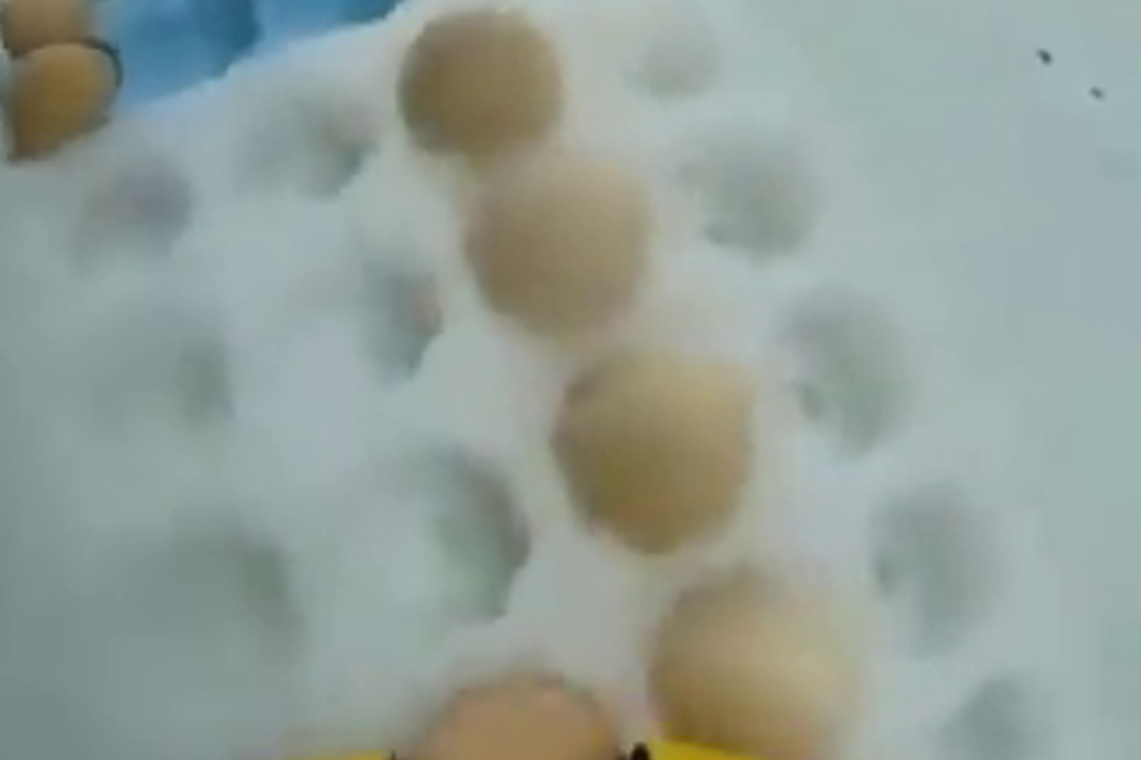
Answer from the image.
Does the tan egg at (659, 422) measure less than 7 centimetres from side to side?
Yes.
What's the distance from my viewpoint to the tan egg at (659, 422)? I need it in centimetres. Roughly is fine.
15
